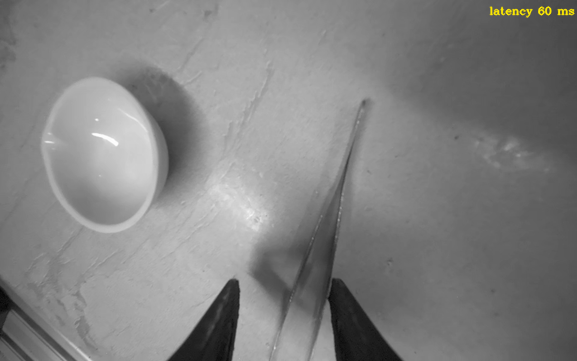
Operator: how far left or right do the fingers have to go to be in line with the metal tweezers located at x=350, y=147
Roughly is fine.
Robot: 32 millimeters right
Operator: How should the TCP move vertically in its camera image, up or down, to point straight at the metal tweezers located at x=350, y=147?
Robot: up
